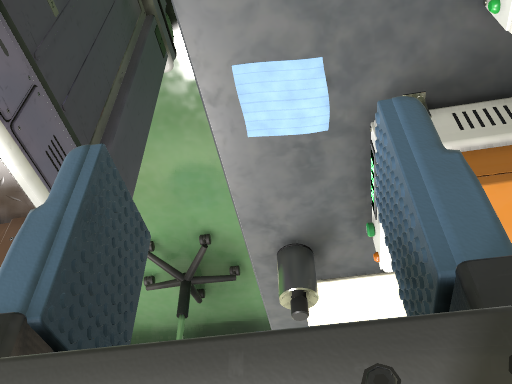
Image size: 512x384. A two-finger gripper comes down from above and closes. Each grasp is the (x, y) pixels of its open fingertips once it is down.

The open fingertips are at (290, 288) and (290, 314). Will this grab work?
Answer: Yes

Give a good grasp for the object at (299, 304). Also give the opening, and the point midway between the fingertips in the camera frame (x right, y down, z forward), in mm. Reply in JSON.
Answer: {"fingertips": [[275, 298], [320, 292]], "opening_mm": 71, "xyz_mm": [66, 164, 749]}

